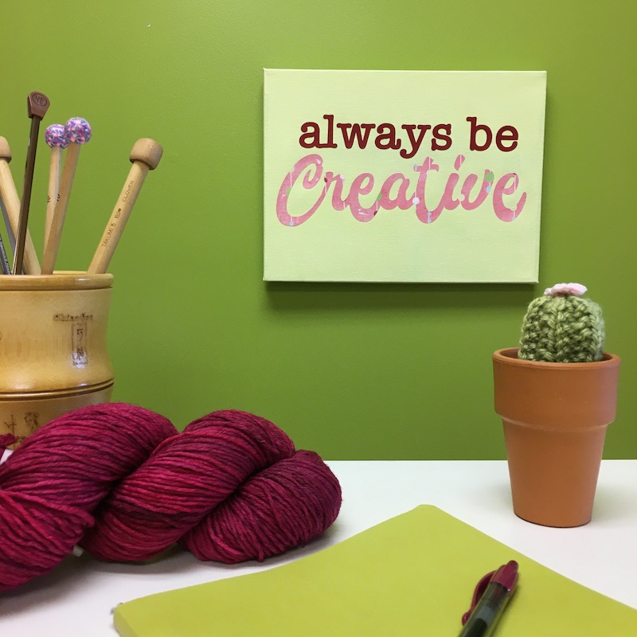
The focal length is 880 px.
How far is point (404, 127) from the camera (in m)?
0.723
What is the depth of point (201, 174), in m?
0.739
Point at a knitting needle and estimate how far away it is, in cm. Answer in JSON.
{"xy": [22, 218], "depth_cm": 53.4}
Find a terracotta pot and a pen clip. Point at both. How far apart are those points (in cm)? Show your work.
Terracotta pot: pixel (555, 433), depth ≈ 52.0 cm
Pen clip: pixel (497, 576), depth ≈ 44.6 cm
Gap in the image plane ≈ 8.0 cm
Depth gap = 52.0 − 44.6 = 7.4 cm
Distance = √(gap in the image plane² + depth gap²) = √(8.0² + 7.4²) = 10.9 cm
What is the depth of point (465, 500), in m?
0.568
